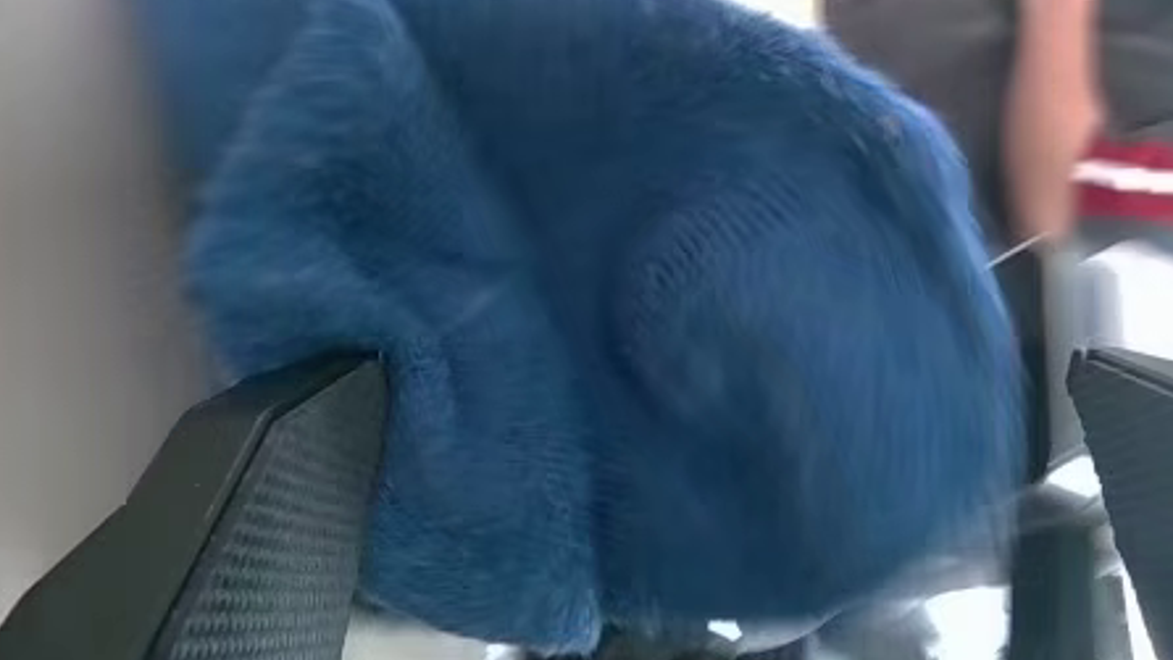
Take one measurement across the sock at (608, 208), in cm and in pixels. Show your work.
Physical span ~ 7.5 cm
Edges: (190, 291), (949, 142)
Span in pixels = sqrt((949 - 190)**2 + (291 - 142)**2) = 773 px
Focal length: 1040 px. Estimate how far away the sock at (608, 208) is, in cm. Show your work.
Distance from the camera = focal length * physical span / span in pixels = 1040 * 7.5 / 773 = 10.1 cm
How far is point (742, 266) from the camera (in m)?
0.10
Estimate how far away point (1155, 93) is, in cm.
92.1
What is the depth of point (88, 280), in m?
0.10
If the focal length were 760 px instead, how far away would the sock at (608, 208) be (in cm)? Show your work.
Distance from the camera = focal length * physical span / span in pixels = 760 * 7.5 / 773 = 7.4 cm
